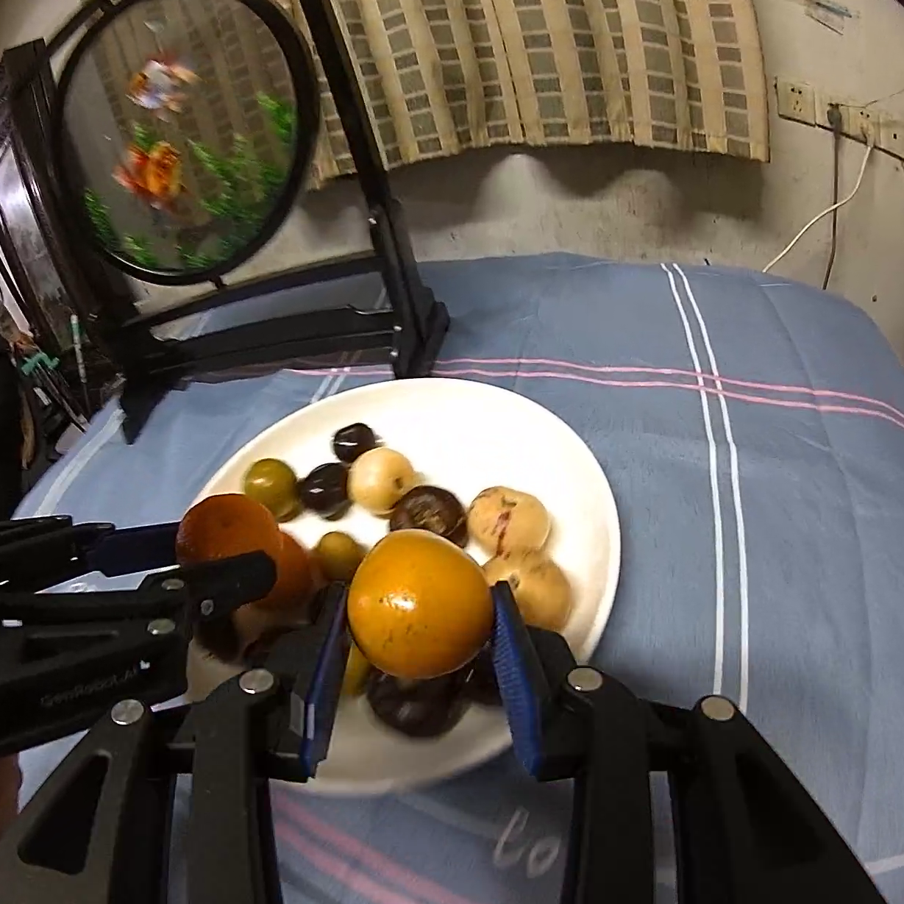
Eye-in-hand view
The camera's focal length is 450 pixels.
The dark purple fruit located at x=324, y=489 has a width of three centimetres.
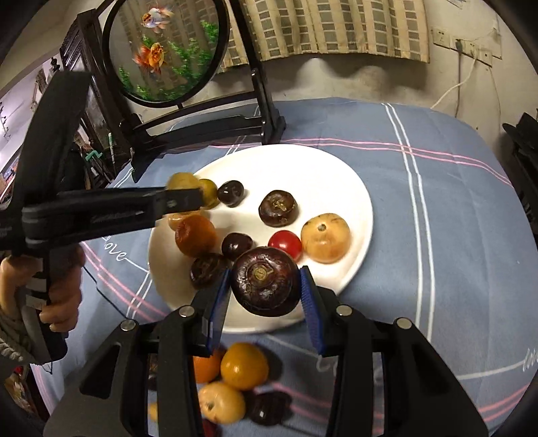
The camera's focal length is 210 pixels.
The pale beige fruit located at x=325, y=235 has a width of four centimetres.
